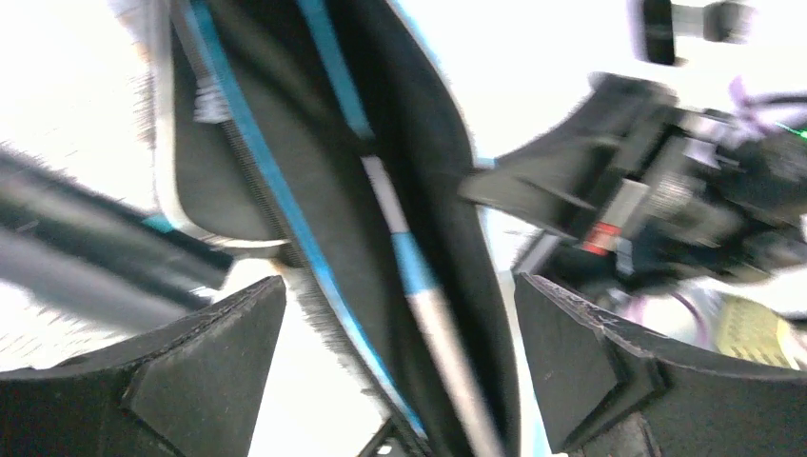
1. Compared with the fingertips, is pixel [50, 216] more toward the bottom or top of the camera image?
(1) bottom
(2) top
2
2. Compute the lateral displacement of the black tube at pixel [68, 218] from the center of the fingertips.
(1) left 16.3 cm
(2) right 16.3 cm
1
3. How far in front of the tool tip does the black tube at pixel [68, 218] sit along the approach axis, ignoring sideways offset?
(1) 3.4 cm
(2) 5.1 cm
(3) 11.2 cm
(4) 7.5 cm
2
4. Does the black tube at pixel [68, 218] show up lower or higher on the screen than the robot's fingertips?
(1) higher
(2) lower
1
